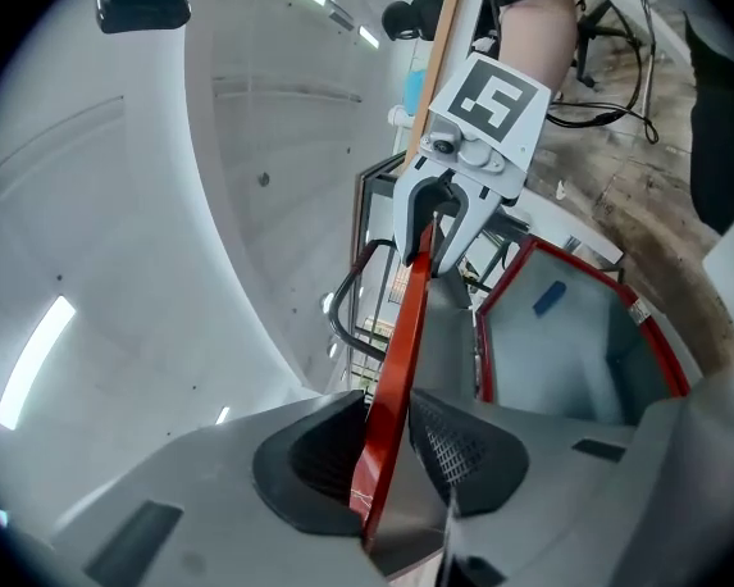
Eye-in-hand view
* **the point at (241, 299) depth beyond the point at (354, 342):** 1.7 meters
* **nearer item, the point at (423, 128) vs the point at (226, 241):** the point at (423, 128)
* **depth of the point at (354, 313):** 1.6 meters
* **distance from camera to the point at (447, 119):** 0.1 meters
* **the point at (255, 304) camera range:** 2.1 meters
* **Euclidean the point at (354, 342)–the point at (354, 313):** 1.1 meters
